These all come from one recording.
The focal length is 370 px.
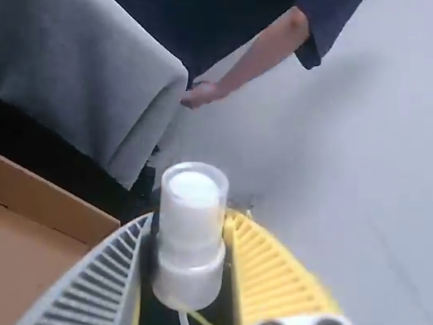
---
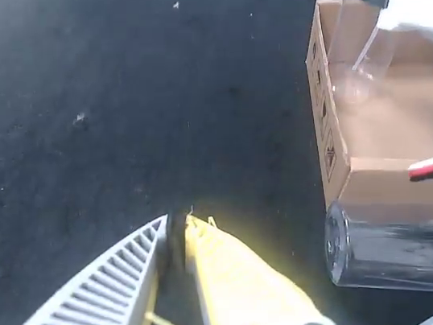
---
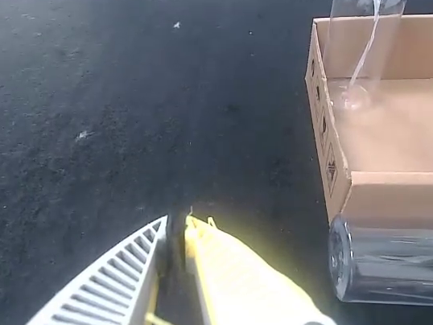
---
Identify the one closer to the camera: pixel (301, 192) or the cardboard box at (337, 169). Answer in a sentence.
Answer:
The cardboard box at (337, 169) is nearer the lens.
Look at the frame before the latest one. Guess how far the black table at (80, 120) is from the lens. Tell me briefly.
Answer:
0.280 m, roughly.
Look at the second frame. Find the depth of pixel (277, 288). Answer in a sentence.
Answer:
The camera is 0.094 m from pixel (277, 288).
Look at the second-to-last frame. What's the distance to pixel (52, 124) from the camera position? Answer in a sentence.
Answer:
It's 0.278 m away.
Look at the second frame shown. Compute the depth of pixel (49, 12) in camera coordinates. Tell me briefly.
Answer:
0.384 m or so.
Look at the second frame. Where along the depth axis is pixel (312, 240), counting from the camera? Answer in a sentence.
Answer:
That's 0.209 m.
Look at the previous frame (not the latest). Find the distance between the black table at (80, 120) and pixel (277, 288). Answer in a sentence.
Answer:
My estimate is 0.231 m.
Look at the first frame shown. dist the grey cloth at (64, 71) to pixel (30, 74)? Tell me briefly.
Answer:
roughly 0.043 m
